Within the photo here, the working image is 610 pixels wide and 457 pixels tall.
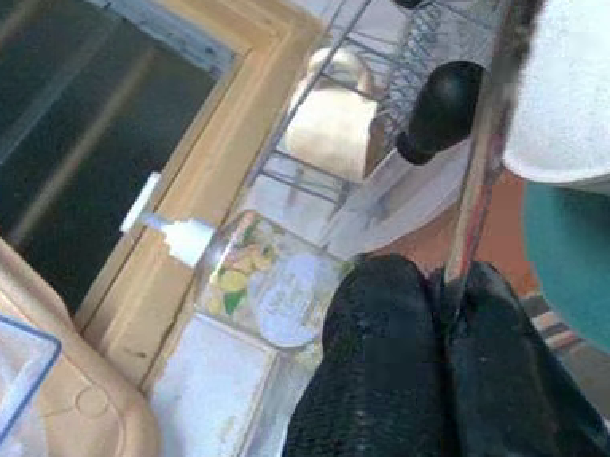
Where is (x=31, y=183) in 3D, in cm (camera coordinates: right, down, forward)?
(-24.0, -3.9, 59.3)

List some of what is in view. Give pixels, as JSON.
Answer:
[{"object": "thin metal utensil", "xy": [491, 156]}]

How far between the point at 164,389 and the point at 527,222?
0.33 m

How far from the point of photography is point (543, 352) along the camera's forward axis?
67 millimetres

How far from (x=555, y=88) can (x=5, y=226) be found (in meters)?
0.49

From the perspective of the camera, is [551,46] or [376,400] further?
[551,46]

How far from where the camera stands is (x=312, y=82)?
1.678 feet

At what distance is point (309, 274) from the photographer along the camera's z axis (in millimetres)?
413

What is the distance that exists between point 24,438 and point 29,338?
0.199ft

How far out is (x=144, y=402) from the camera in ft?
1.53

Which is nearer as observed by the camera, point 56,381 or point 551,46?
point 551,46

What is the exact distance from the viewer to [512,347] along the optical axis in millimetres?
66

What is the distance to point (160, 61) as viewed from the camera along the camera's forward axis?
0.70 metres

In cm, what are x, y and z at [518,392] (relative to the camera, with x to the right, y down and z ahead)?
(2.1, 1.6, 6.1)

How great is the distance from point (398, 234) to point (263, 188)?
175 mm

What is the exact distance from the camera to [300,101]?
47.1cm

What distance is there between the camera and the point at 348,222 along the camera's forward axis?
548 mm
